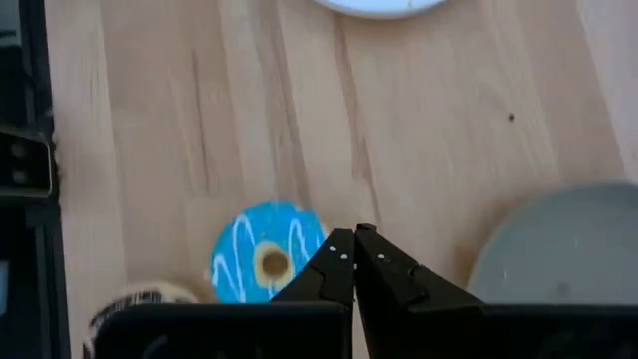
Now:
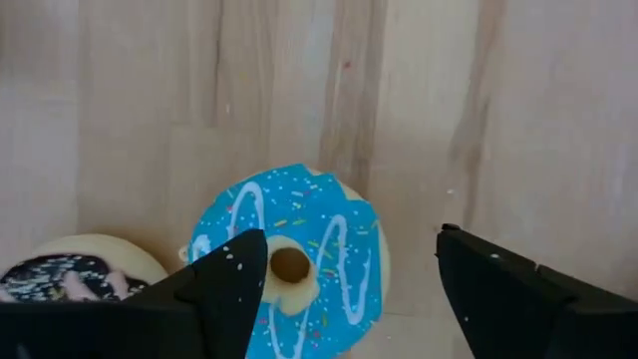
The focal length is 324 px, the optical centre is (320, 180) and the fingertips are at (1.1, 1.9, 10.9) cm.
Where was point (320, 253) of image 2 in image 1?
[290, 246]
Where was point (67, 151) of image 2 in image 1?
[115, 232]
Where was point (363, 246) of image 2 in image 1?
[313, 233]
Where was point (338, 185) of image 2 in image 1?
[291, 205]
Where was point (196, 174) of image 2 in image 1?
[203, 226]
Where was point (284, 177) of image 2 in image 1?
[259, 207]
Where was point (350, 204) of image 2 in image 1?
[300, 214]
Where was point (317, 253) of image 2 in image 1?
[288, 246]
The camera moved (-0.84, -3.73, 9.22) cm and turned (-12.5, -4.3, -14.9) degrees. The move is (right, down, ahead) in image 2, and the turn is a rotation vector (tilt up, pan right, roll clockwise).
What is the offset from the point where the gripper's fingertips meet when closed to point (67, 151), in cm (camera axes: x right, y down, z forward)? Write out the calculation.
Same point in image 1: (115, 232)
Lens distortion: small
Without the rotation = (115, 232) rotated by (12.5, 4.3, 14.9) degrees = (149, 112)
Shift in x = 149 − 67 = 82 px
Pixels from centre = 149 − 320 = -171 px
Depth = (focal length × move right − pixels from centre × move ahead) ÷ shift = (324 × (-0.84) − (-171) × 9.22) ÷ 82 = (-272.16 − (-1576.62)) ÷ 82 = 1304.46 ÷ 82 = 15.9 cm
Right of the camera ≈ -12.6 cm
Down from the camera ≈ -1.5 cm
From the fingertips = (right, down, depth) − fingertips = (-12.6, -1.5, 15.9) − (1.1, 1.9, 10.9) = (-13.7, -3.4, 5.0) cm
Between the fingers? no
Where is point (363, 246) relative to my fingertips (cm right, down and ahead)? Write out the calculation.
Same point in image 1: (313, 233)
Lens distortion: small
Without the rotation = (313, 233) rotated by (12.5, 4.3, 14.9) degrees = (333, 162)
Shift in y = 162 − 246 = -84 px
Pixels from centre = 162 − 180 = -18 px
Depth = (focal length × move down − pixels from centre × move ahead) ÷ shift = (324 × (-3.73) − (-18) × 9.22) ÷ (-84) = (-1208.52 − (-165.96)) ÷ (-84) = -1042.56 ÷ (-84) = 12.4 cm
Right of the camera = (x − centre x) × depth ÷ focal length = (363 − 320) × 12.4 ÷ 324 = 1.6 cm
Down from the camera = (y − centre y) × depth ÷ focal length = (246 − 180) × 12.4 ÷ 324 = 2.5 cm
From the fingertips = (right, down, depth) − fingertips = (1.6, 2.5, 12.4) − (1.1, 1.9, 10.9) = (0.5, 0.6, 1.5) cm
Between the fingers? maybe
